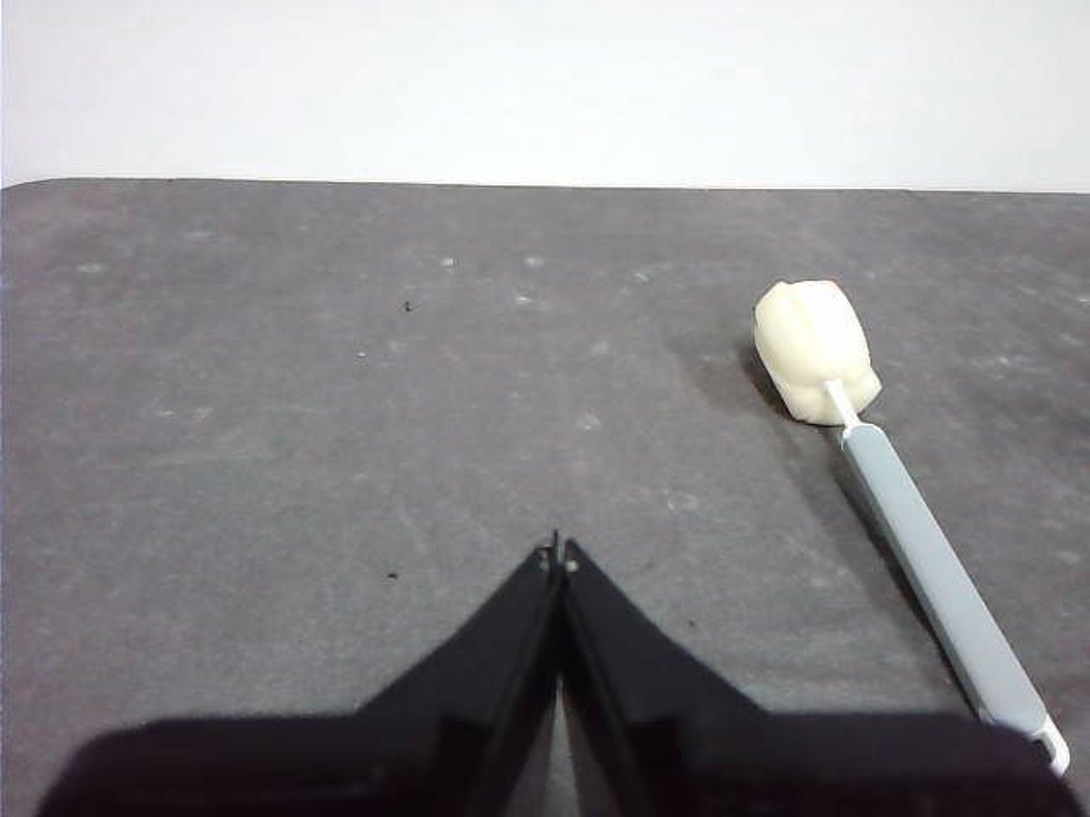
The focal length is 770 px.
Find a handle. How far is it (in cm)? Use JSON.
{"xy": [1000, 690], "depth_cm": 25.1}
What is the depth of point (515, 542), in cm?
31.2
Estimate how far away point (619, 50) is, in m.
0.691
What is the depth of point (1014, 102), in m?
0.779
